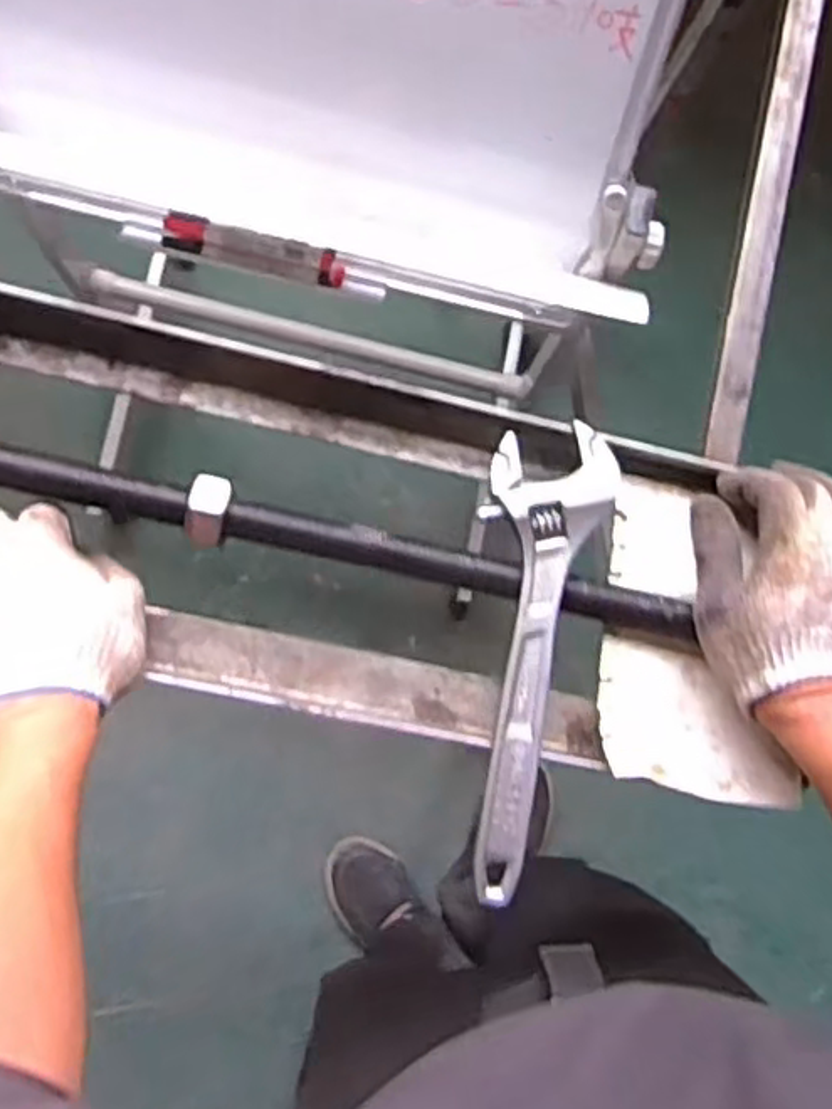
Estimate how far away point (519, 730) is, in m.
0.61
